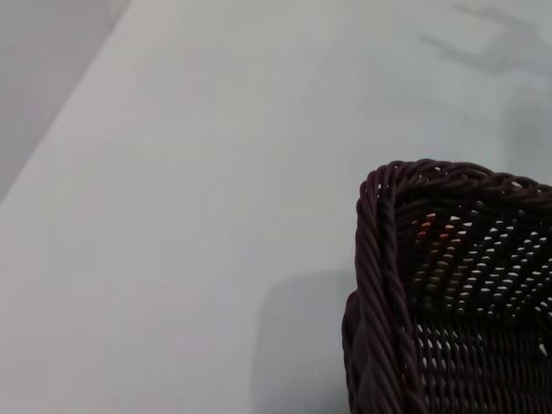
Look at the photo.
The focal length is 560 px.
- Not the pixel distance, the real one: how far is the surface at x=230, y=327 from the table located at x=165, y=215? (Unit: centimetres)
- 11.1 centimetres
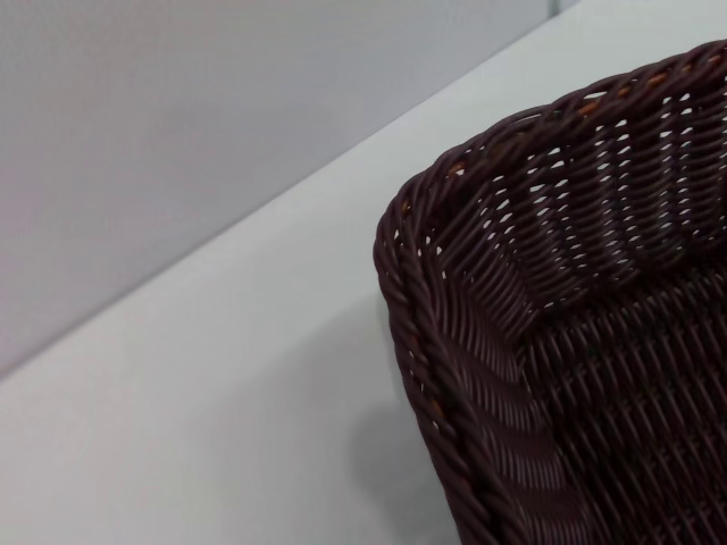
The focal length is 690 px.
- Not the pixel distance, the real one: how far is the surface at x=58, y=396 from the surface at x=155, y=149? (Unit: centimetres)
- 17.7 centimetres
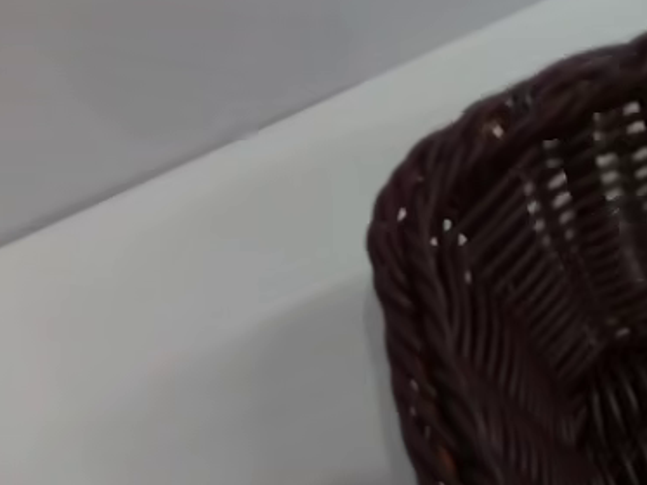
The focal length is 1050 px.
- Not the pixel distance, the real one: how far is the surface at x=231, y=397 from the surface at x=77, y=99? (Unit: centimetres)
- 13.4 centimetres
